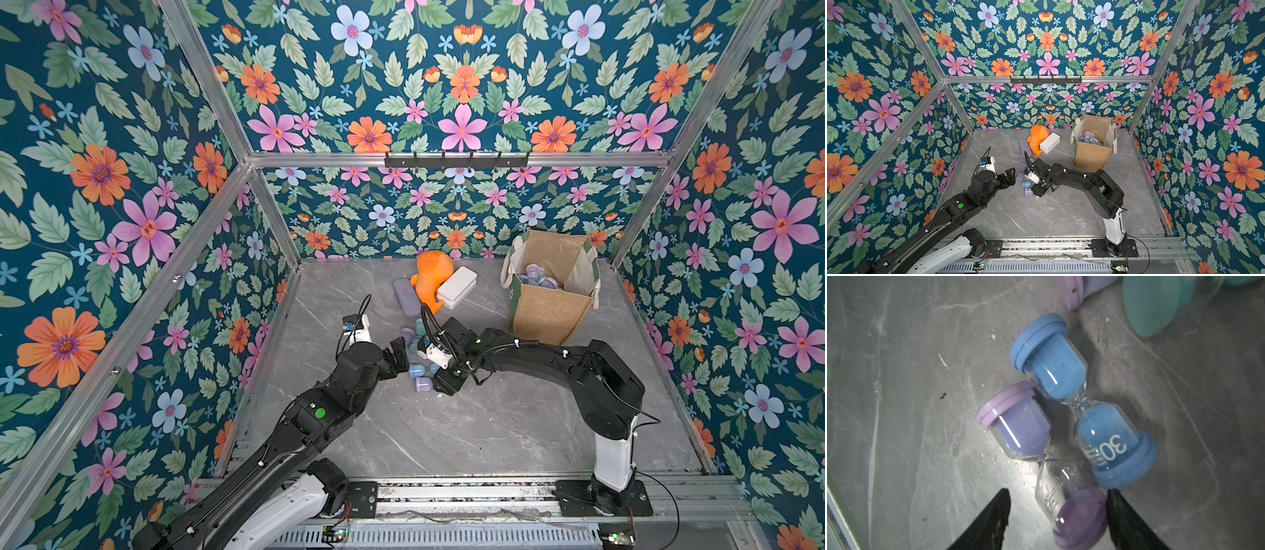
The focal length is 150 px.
From the lens, the purple hourglass at [1040, 453] is about 0.11m away.
The purple hourglass at [1040, 453] is positioned to the gripper's left.
